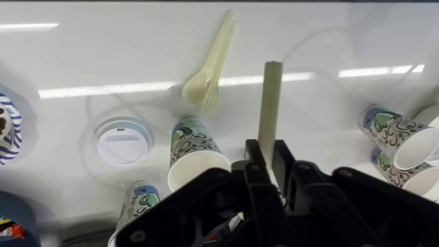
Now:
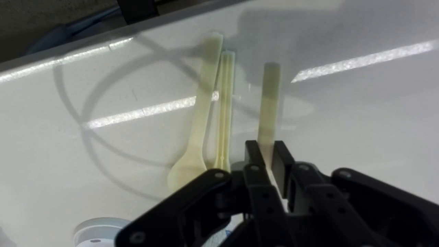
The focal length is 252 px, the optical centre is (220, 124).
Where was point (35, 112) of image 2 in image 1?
[128, 34]
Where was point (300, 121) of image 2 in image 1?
[259, 67]
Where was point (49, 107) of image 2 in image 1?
[139, 33]
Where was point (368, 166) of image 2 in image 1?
[284, 100]
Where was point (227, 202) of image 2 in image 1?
on the gripper
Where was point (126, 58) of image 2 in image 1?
[192, 16]
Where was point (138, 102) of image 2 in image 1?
[188, 40]
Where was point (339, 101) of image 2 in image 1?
[276, 60]
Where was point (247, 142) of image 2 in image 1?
on the gripper
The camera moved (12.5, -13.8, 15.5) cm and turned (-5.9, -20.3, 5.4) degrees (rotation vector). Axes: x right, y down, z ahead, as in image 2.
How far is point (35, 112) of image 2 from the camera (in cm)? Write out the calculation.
In image 1: (128, 34)
Lens distortion: small
Corrected for the turn = (128, 34) rotated by (5.9, 20.3, -5.4) degrees = (210, 16)
Parallax in x = 210 - 35 = 175 px
Pixels from centre = 210 - 220 = -10 px
Depth = (focal length * move right - pixels from centre * move ahead) / parallax = (252 * 12.5 - (-10) * 15.5) / 175 = (3150 - (-155)) / 175 = 3305 / 175 = 18.9 cm
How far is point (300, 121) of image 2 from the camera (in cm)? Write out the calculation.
In image 1: (259, 67)
Lens distortion: small
Corrected for the turn = (259, 67) rotated by (5.9, 20.3, -5.4) degrees = (355, 21)
Parallax in y = 21 - 121 = -100 px
Pixels from centre = 21 - 124 = -103 px
Depth = (focal length * move down - pixels from centre * move ahead) / parallax = (252 * (-13.8) - (-103) * 15.5) / (-100) = (-3477.6 - (-1596.5)) / (-100) = -1881.1 / (-100) = 18.8 cm
